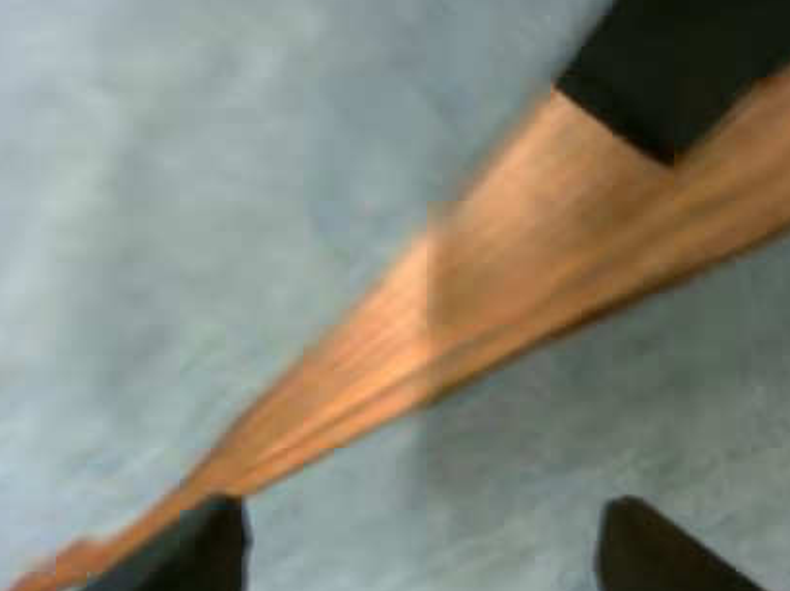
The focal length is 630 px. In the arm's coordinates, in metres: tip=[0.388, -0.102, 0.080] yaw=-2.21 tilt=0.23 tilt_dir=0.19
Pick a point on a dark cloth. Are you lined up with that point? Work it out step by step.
Dark cloth: at (717, 31)
Where the gripper would land: (474, 343)
Gap right in the picture ~ 0.054 m
Gap up in the picture ~ 0.080 m
Picture right, in the arm's axes = (cos(yaw), sin(yaw)) = (cos(-2.21), sin(-2.21)) = (-0.597, -0.803)
Picture up, in the arm's axes = (-sin(yaw), cos(yaw)) = (0.803, -0.597)
Move = gap right * picture right + gap up * picture up = 0.054 * (-0.597, -0.803) + 0.080 * (0.803, -0.597) = (0.032, -0.091) m
Goal = tip + move = (0.388, -0.102) + (0.032, -0.091) = (0.420, -0.193) m
Length of the move = sqrt(0.032**2 + (-0.091)**2) = 0.096 m
Lined up (within 0.02 m)? 0.096 >= 0.02, so no
